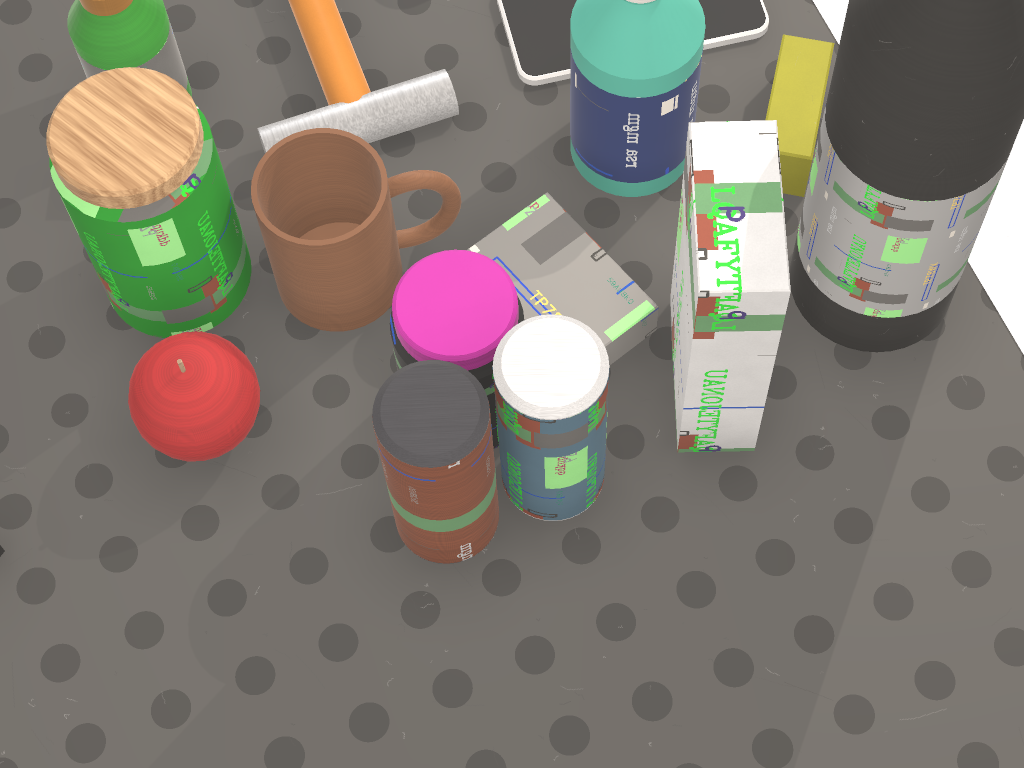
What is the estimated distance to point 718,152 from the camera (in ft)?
2.75

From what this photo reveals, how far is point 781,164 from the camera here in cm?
100.4

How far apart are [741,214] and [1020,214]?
39.21 inches

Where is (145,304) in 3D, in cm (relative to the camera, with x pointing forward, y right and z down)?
(96.2, -19.0, -4.1)

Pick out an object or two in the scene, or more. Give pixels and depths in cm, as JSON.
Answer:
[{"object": "can", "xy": [438, 459], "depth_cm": 82.4}, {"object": "jar", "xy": [149, 200], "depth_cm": 87.9}]

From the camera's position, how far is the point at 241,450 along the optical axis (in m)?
0.97

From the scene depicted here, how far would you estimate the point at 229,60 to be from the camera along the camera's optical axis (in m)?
1.08

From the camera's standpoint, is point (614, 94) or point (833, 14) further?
point (833, 14)

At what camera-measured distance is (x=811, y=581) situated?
934 mm

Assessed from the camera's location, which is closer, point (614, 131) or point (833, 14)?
point (614, 131)

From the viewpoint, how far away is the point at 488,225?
1.03 metres

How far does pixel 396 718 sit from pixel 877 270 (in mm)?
322

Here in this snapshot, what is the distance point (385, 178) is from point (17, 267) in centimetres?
23.1

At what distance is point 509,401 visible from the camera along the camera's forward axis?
837 mm

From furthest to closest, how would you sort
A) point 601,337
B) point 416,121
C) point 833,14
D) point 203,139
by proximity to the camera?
point 833,14, point 416,121, point 601,337, point 203,139

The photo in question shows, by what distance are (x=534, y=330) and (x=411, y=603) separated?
0.562ft

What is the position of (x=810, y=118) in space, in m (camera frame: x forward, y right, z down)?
(1.004, 0.161, -0.143)

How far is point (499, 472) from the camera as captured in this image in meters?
0.96
